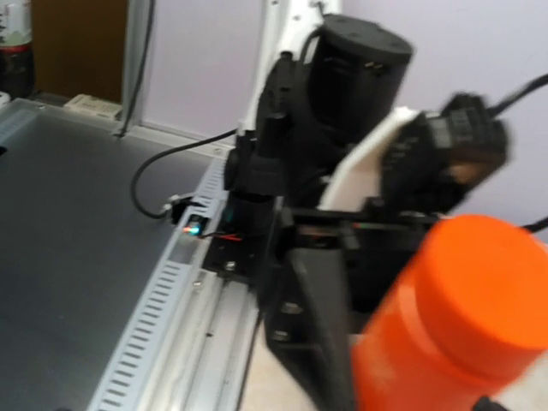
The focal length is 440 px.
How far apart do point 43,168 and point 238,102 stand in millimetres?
328

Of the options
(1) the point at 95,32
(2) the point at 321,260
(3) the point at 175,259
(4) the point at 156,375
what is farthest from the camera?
(1) the point at 95,32

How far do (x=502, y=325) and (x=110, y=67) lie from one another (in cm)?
132.3

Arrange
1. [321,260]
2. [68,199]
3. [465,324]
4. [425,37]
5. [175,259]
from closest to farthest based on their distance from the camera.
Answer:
[465,324] → [321,260] → [175,259] → [68,199] → [425,37]

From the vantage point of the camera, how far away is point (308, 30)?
1.098ft

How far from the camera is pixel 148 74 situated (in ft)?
2.33

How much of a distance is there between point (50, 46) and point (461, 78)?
1.17m

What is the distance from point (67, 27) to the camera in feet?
3.85

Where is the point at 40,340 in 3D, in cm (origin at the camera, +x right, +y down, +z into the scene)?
(-22.8, 13.4, 39.5)

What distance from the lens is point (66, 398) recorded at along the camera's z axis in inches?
14.00

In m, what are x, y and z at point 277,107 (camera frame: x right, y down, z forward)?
(0.005, -0.067, 0.294)

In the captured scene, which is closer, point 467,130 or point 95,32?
point 467,130

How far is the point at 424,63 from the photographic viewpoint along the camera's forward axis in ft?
2.10

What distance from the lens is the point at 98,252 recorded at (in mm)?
507

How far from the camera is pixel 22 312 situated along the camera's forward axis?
0.41 metres

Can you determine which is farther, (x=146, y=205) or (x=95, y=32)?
(x=95, y=32)

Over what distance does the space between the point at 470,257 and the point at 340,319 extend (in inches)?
2.54

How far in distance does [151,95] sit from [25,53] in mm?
265

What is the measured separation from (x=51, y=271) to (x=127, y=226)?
11.9 cm

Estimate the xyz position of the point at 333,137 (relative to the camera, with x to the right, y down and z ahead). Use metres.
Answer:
(0.036, -0.039, 0.245)

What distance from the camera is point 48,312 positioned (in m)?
0.42

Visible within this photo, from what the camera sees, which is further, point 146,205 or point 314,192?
point 146,205

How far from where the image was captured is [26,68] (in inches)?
29.27
